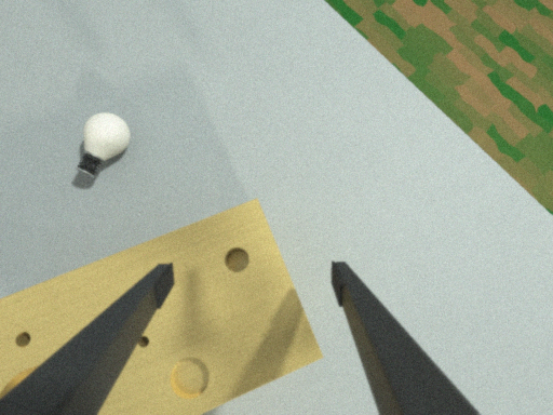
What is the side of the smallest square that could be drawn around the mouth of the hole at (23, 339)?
7 mm
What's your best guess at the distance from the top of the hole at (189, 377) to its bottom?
8 mm
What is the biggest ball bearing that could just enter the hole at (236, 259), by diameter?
13 mm
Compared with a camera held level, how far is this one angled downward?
77°
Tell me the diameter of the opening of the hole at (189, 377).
19 mm
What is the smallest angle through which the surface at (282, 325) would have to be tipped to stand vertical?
90°
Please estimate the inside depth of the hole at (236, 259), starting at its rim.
22 mm
